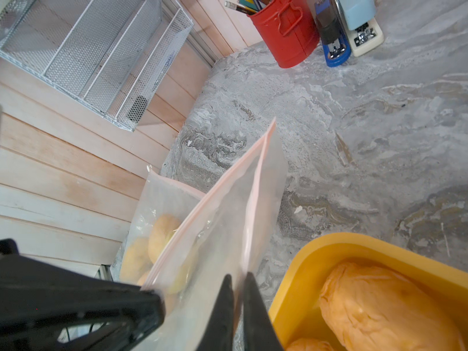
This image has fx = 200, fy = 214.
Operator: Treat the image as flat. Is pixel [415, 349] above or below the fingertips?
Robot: below
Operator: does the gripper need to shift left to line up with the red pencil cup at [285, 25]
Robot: no
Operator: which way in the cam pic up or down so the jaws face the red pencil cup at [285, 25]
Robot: up
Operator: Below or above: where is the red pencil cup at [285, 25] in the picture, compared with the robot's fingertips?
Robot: above
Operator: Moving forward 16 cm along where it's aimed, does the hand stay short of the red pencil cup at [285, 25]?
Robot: yes
